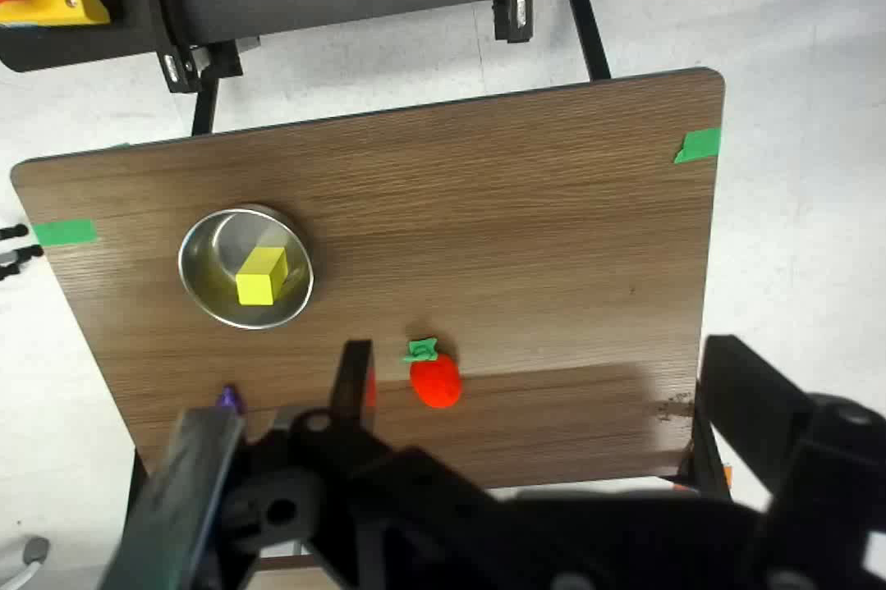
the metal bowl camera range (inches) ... 22.3
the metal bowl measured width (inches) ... 4.6
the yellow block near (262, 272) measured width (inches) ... 1.8
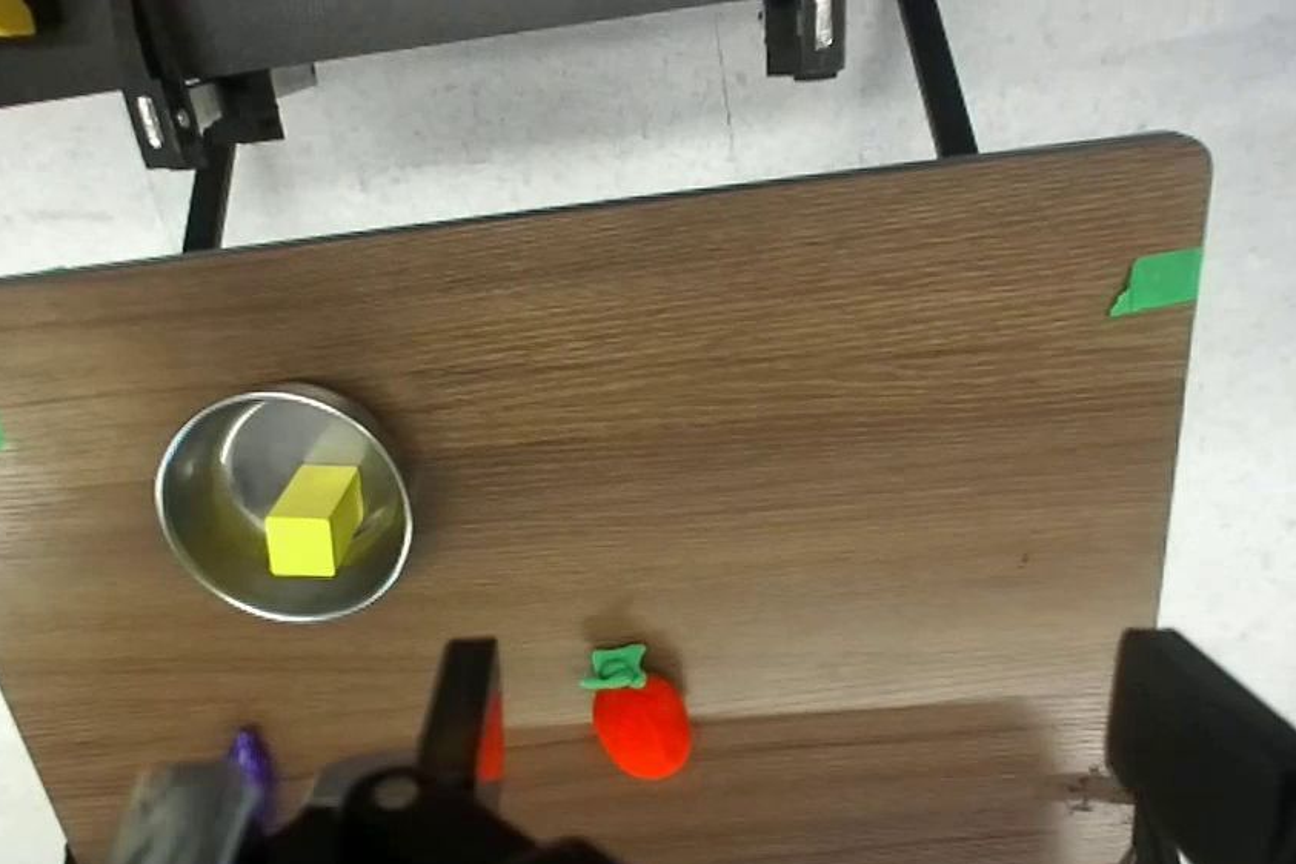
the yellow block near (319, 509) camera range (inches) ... 20.7
